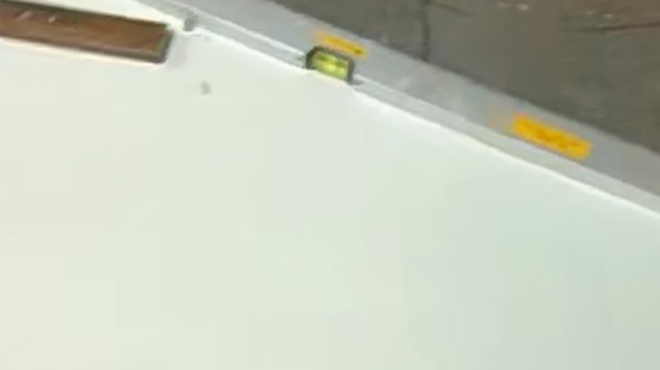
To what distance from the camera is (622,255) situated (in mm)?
822

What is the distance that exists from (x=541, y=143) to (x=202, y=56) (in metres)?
0.344

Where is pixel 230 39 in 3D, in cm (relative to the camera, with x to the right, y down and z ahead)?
(-10.1, -14.7, 91.8)

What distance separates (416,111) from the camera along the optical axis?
2.917 feet

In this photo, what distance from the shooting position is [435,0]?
6.963 feet

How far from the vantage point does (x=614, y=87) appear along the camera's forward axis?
2007 millimetres

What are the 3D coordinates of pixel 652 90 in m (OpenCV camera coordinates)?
(0.693, -0.204, 1.980)

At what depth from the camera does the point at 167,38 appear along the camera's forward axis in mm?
919

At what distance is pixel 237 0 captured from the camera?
92.9cm

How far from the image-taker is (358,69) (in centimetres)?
90.2

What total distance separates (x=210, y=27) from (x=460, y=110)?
26.4 centimetres

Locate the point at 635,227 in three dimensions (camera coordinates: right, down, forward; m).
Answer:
(0.277, 0.038, 0.837)

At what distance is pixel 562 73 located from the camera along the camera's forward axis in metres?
2.040

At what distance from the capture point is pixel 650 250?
82.6 centimetres
